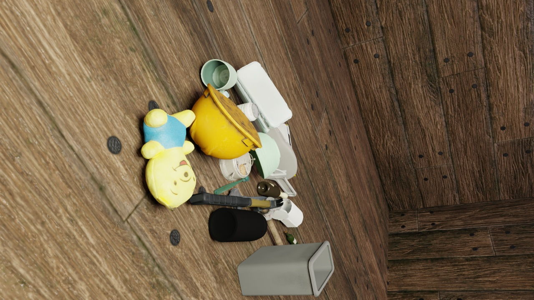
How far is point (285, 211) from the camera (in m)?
1.289
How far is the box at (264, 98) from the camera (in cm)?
119.1
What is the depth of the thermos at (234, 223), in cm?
104.0
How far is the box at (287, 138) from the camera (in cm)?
146.8
